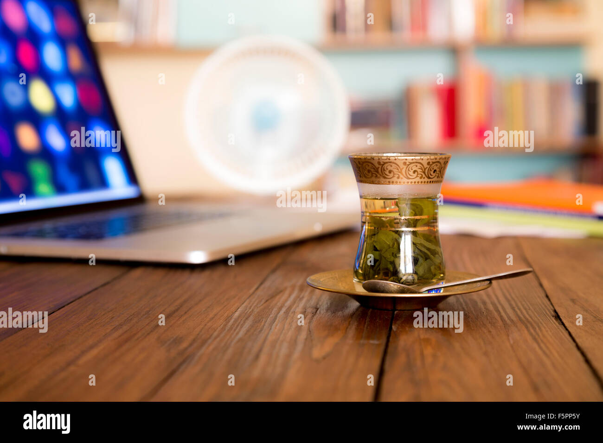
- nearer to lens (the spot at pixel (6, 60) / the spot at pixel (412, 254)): the spot at pixel (412, 254)
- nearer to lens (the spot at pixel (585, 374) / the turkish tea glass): the spot at pixel (585, 374)
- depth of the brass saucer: 64.6 centimetres
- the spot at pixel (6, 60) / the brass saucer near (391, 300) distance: 52.5 centimetres
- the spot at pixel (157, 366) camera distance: 57.2 centimetres
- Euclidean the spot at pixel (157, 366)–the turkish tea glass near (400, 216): 19.6 centimetres
